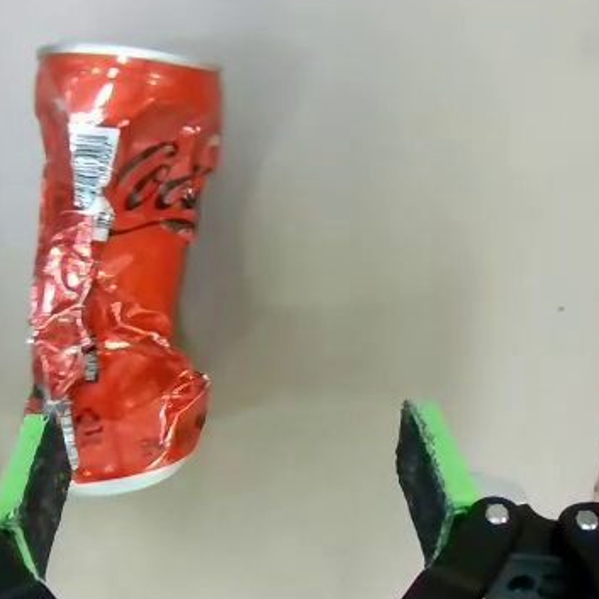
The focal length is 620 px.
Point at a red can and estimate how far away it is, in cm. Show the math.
Pixel: (116, 301)
Edge pixels: (35, 269), (183, 273)
Size in pixels = √((183 − 35)² + (273 − 269)²) = 148 px
True size ≈ 4.1 cm
Depth = focal length × true size / size in pixels = 620 × 4.1 / 148 = 17.2 cm
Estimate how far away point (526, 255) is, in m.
0.207
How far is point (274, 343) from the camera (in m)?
0.206
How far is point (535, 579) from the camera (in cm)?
8.5
